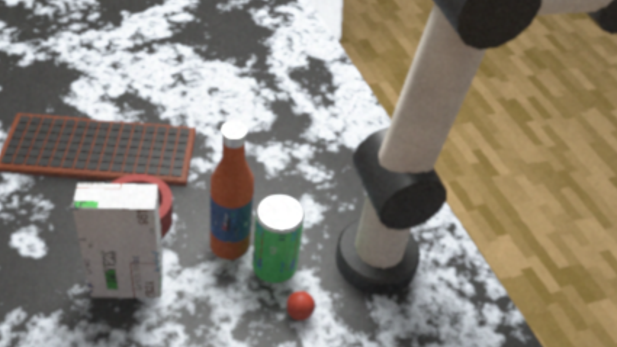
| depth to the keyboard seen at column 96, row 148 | 1164 mm |
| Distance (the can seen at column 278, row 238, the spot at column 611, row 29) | 515 mm |
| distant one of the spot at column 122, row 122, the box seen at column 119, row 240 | the spot at column 122, row 122 |
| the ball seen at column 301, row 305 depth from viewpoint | 973 mm |
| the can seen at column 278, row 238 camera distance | 960 mm |
